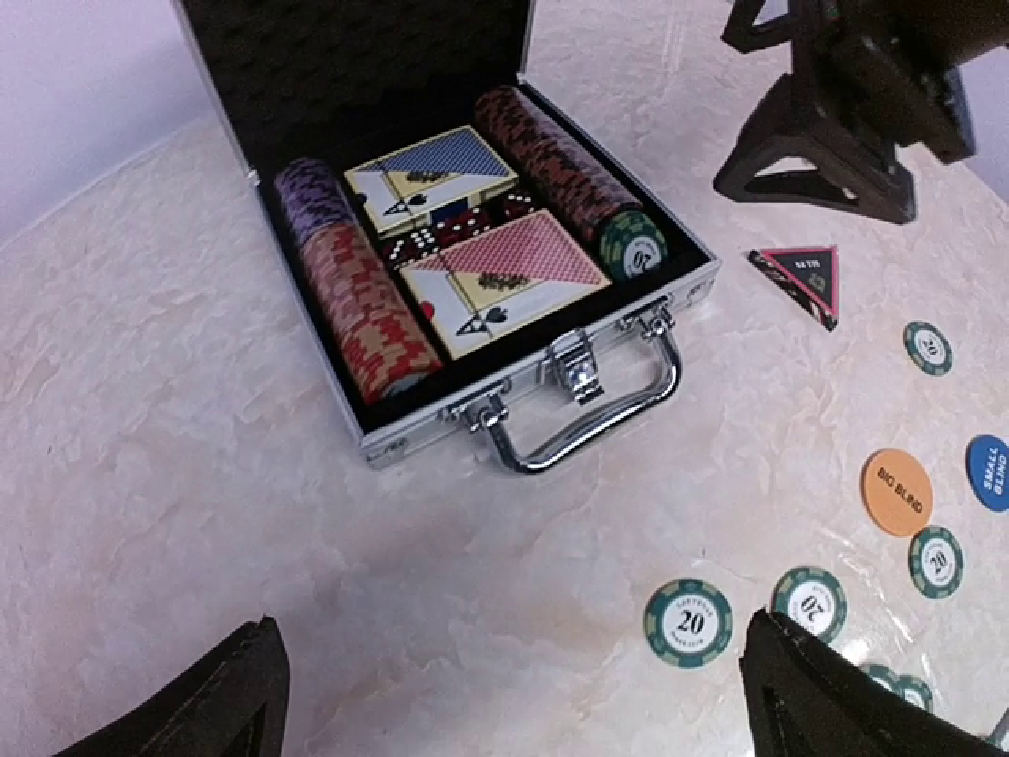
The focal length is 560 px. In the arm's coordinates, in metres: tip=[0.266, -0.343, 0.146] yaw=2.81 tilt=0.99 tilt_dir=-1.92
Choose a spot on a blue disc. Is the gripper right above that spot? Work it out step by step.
Blue disc: pixel (986, 453)
Where the gripper would land: (507, 667)
Error right in the image ≈ 0.291 m
Error up in the image ≈ 0.078 m
Image right, in the arm's axes = (cos(yaw), sin(yaw)) = (cos(2.81), sin(2.81)) = (-0.946, 0.326)
Image up, in the arm's axes = (-sin(yaw), cos(yaw)) = (-0.326, -0.946)
Move = error right · image right + error up · image up = 0.291 · (-0.946, 0.326) + 0.078 · (-0.326, -0.946) = (-0.301, 0.021) m
Goal = tip + move = (0.266, -0.343) + (-0.301, 0.021) = (-0.035, -0.322) m
Distance to move = √((-0.301)² + 0.021²) = 0.302 m
Lined up (within 0.02 m)? 0.302 ≥ 0.02, so no
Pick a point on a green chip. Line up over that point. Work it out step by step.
Green chip: pixel (688, 615)
Where the gripper would land: (507, 667)
Error right in the image ≈ 0.080 m
Error up in the image ≈ 0.018 m
Image right, in the arm's axes = (cos(yaw), sin(yaw)) = (cos(2.81), sin(2.81)) = (-0.946, 0.326)
Image up, in the arm's axes = (-sin(yaw), cos(yaw)) = (-0.326, -0.946)
Move = error right · image right + error up · image up = 0.080 · (-0.946, 0.326) + 0.018 · (-0.326, -0.946) = (-0.082, 0.009) m
Goal = tip + move = (0.266, -0.343) + (-0.082, 0.009) = (0.184, -0.334) m
Distance to move = √((-0.082)² + 0.009²) = 0.082 m
Lined up before the move (within 0.02 m)? 0.082 ≥ 0.02, so no
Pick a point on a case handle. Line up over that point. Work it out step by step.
Case handle: pixel (489, 418)
Where the gripper would land: (507, 667)
Error right in the image ≈ -0.006 m
Error up in the image ≈ 0.105 m
Image right, in the arm's axes = (cos(yaw), sin(yaw)) = (cos(2.81), sin(2.81)) = (-0.946, 0.326)
Image up, in the arm's axes = (-sin(yaw), cos(yaw)) = (-0.326, -0.946)
Move = error right · image right + error up · image up = -0.006 · (-0.946, 0.326) + 0.105 · (-0.326, -0.946) = (-0.029, -0.101) m
Goal = tip + move = (0.266, -0.343) + (-0.029, -0.101) = (0.237, -0.444) m
Distance to move = √((-0.029)² + (-0.101)²) = 0.105 m
Lined up before the move (within 0.02 m)? 0.105 ≥ 0.02, so no
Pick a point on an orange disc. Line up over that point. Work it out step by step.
Orange disc: pixel (894, 480)
Where the gripper would land: (507, 667)
Error right in the image ≈ 0.206 m
Error up in the image ≈ 0.070 m
Image right, in the arm's axes = (cos(yaw), sin(yaw)) = (cos(2.81), sin(2.81)) = (-0.946, 0.326)
Image up, in the arm's axes = (-sin(yaw), cos(yaw)) = (-0.326, -0.946)
Move = error right · image right + error up · image up = 0.206 · (-0.946, 0.326) + 0.070 · (-0.326, -0.946) = (-0.218, 0.001) m
Goal = tip + move = (0.266, -0.343) + (-0.218, 0.001) = (0.048, -0.342) m
Distance to move = √((-0.218)² + 0.001²) = 0.218 m
Lined up before the move (within 0.02 m)? 0.218 ≥ 0.02, so no
